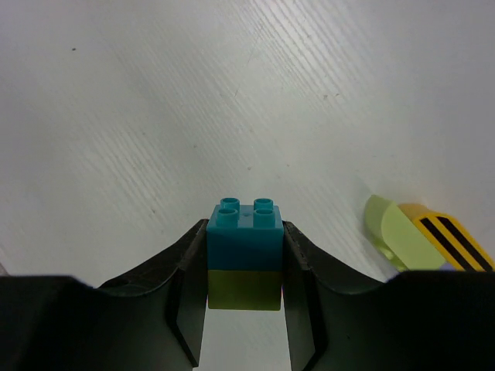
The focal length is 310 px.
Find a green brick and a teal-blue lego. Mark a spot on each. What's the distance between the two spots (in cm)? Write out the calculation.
Green brick: pixel (244, 290), depth ≈ 13.0 cm
Teal-blue lego: pixel (244, 233), depth ≈ 12.3 cm
Gap in the image plane ≈ 2.5 cm
Depth gap = 13.0 − 12.3 = 0.7 cm
Total distance = √(gap in the image plane² + depth gap²) = √(2.5² + 0.7²) = 2.6 cm
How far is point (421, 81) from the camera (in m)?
0.191
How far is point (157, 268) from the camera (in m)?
0.087
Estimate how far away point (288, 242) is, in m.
0.113
